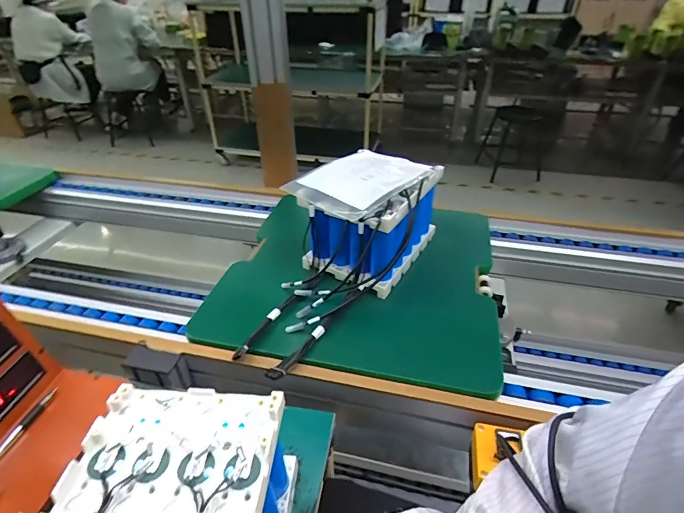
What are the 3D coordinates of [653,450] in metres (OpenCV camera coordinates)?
(0.189, 0.117, 0.242)

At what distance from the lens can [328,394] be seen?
0.594 m

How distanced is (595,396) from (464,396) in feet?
0.662

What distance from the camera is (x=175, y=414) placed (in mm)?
403

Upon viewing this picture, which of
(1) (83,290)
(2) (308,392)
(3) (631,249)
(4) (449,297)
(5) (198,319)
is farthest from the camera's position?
(1) (83,290)

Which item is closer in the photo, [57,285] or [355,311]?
[355,311]

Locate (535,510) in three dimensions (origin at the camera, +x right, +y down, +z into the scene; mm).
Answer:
(144, 189, 298)

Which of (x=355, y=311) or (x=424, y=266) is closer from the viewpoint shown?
(x=355, y=311)

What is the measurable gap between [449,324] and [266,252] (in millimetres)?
399

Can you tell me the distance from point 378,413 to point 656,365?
3.026 ft

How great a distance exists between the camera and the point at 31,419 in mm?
470

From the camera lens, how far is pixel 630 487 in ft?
0.818

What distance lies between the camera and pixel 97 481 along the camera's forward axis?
0.356 metres

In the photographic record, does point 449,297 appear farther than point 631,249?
No

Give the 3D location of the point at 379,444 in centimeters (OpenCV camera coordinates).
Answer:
(8.4, 42.1, 89.8)

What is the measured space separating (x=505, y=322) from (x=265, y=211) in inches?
24.36

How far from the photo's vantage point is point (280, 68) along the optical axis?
86.4 cm

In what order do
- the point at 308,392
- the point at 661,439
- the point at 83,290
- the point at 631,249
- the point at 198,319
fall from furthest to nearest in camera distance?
the point at 83,290 > the point at 631,249 > the point at 198,319 > the point at 308,392 > the point at 661,439

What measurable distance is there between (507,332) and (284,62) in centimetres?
71.9

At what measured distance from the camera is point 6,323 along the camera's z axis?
1.532 feet

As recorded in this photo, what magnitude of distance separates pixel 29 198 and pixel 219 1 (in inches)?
71.81

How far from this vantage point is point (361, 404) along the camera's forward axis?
592 millimetres

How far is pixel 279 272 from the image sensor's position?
808mm
